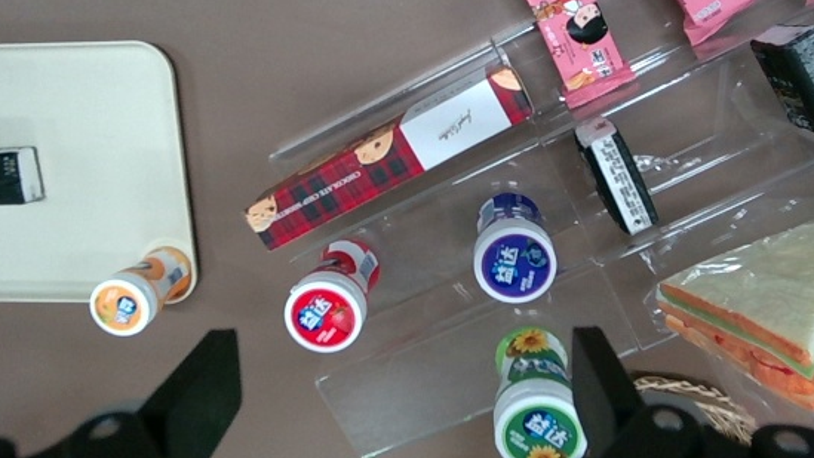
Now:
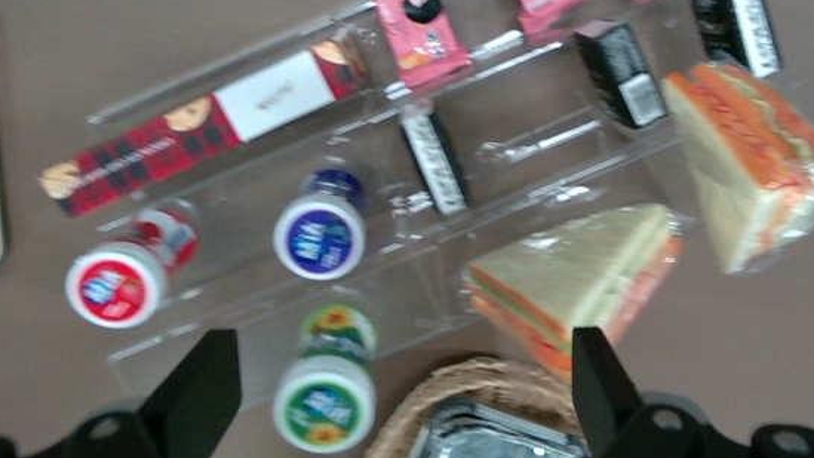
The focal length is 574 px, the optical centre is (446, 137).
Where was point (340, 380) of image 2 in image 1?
[556, 403]
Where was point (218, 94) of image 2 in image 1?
[401, 126]
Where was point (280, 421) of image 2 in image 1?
[501, 445]
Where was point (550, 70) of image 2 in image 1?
[712, 79]
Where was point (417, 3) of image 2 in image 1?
[581, 24]
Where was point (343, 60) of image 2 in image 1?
[518, 85]
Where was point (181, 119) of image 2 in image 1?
[367, 152]
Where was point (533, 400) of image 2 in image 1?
[712, 423]
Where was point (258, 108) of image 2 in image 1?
[440, 138]
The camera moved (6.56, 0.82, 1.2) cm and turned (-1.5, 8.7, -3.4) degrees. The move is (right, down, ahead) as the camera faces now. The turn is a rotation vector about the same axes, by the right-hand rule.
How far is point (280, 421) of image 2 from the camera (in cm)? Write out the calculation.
In image 1: (501, 445)
Lens distortion: small
Corrected for the turn = (501, 445) rotated by (1.5, -8.7, 3.4) degrees = (396, 426)
Disparity in x = 396 - 280 = 116 px
Pixels from centre = 396 - 446 = -50 px
Depth = (focal length * move right - pixels from centre * move ahead) / disparity = (574 * 6.56 - (-50) * 1.2) / 116 = (3765.44 - (-60)) / 116 = 3825.44 / 116 = 33.0 cm
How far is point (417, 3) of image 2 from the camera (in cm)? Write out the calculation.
In image 1: (581, 24)
Lens distortion: small
Corrected for the turn = (581, 24) rotated by (1.5, -8.7, 3.4) degrees = (499, 17)
Disparity in x = 499 - 417 = 82 px
Pixels from centre = 499 - 446 = 53 px
Depth = (focal length * move right - pixels from centre * move ahead) / disparity = (574 * 6.56 - 53 * 1.2) / 82 = (3765.44 - 63.6) / 82 = 3701.84 / 82 = 45.1 cm
